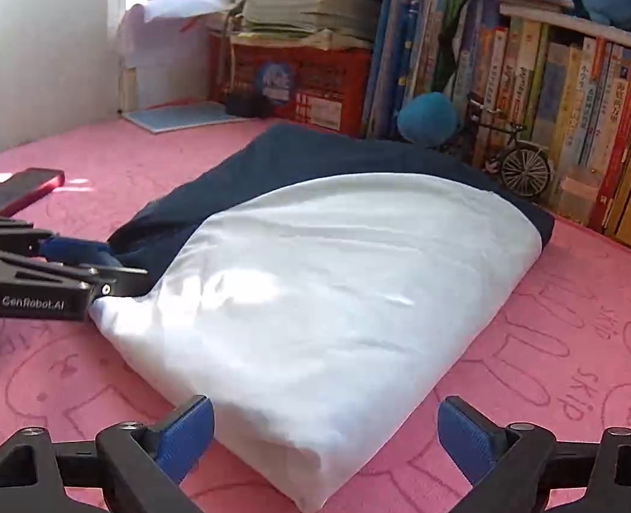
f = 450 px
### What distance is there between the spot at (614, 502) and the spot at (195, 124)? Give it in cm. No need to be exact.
roughly 70 cm

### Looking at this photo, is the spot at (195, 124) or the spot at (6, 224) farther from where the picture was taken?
Farther: the spot at (195, 124)

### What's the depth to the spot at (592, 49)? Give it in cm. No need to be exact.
Roughly 42 cm from the viewpoint.

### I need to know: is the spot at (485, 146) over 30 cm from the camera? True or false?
true

